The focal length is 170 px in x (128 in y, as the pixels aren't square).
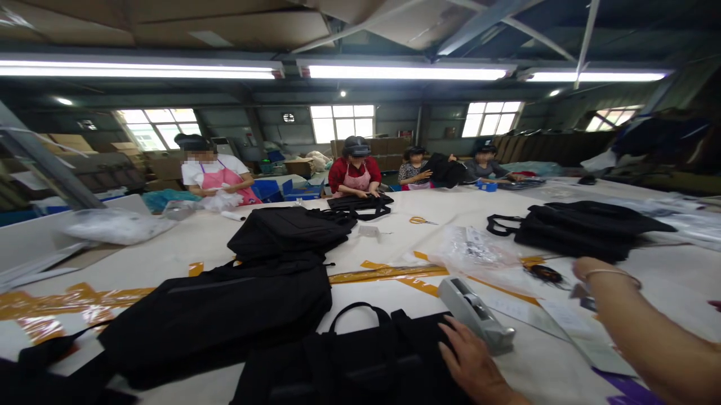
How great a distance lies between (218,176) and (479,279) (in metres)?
1.980

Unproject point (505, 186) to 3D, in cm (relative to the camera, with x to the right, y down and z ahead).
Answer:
(159.8, -24.2, 188.2)

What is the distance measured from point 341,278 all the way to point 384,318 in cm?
25.1

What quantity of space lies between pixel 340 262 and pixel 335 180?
92.3 cm

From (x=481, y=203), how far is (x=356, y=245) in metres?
1.223

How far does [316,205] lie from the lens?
1510mm

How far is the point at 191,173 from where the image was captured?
153.2cm

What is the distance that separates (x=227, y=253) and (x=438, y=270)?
1.078 meters

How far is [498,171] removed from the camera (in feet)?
7.382

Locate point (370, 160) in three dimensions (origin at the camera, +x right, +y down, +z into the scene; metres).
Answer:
(0.109, -0.488, 1.493)

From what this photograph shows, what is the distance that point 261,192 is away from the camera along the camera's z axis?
2806mm

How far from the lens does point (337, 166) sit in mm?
1462

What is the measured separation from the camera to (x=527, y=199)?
1.572 m

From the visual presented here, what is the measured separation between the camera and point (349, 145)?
120.6 centimetres

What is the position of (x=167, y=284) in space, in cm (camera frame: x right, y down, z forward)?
(-68.0, 38.6, 62.4)

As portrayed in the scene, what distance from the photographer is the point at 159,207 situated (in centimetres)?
322.3

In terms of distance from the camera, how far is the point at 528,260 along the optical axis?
2.605 ft
